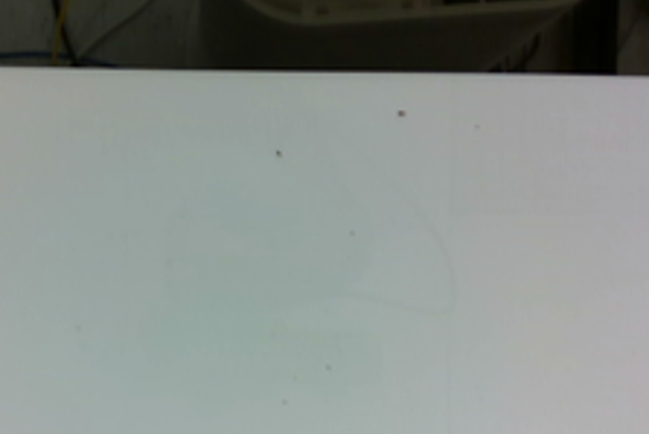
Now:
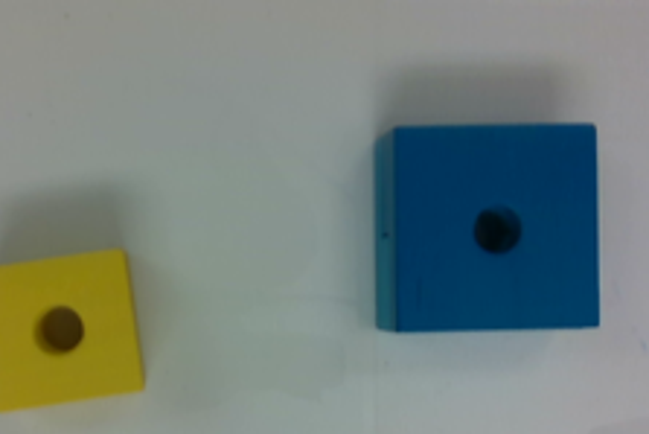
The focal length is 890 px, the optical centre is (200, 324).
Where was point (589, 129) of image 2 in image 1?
out of view
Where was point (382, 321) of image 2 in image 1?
out of view
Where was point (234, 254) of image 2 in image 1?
out of view
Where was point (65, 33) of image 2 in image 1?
[281, 423]
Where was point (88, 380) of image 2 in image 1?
out of view
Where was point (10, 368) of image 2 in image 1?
out of view
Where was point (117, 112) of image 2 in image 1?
out of view
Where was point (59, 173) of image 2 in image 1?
out of view
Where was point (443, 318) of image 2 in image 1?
out of view
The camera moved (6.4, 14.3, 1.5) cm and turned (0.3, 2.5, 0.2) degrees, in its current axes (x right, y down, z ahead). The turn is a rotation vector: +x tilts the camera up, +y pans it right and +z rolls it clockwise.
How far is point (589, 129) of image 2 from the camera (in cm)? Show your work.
Match in image 1: out of view, so can't triangulate
Depth by eye ≈ 30.4 cm
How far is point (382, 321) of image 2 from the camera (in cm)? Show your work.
Match in image 1: out of view, so can't triangulate
Depth by eye ≈ 32.2 cm
